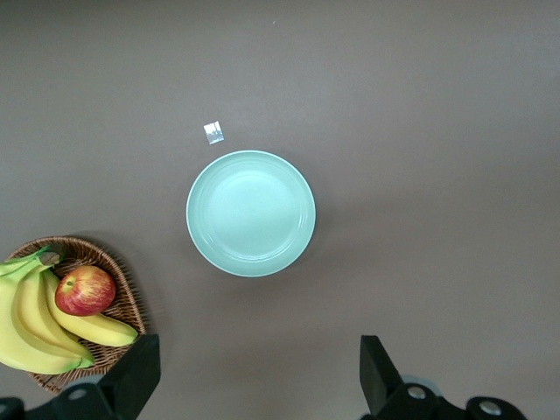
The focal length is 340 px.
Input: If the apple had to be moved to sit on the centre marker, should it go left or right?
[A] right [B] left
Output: A
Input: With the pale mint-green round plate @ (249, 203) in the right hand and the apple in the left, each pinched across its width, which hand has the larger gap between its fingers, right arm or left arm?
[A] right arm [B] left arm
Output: A
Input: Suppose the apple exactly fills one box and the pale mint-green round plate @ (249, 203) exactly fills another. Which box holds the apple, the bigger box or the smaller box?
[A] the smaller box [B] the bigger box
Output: A
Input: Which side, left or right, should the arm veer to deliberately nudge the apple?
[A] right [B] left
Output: B
